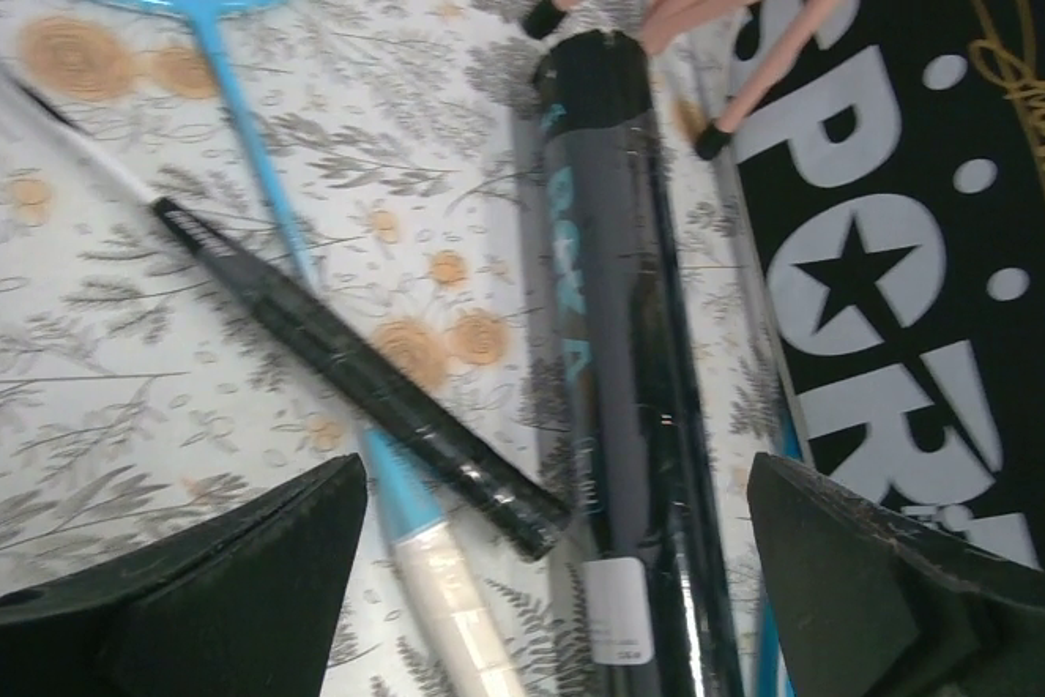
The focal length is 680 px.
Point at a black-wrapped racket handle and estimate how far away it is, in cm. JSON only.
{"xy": [301, 322], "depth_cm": 26.5}
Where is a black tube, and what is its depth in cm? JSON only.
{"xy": [664, 650], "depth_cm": 28.3}
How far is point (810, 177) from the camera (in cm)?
42.5
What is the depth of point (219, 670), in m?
0.087
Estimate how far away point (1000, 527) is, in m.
0.330
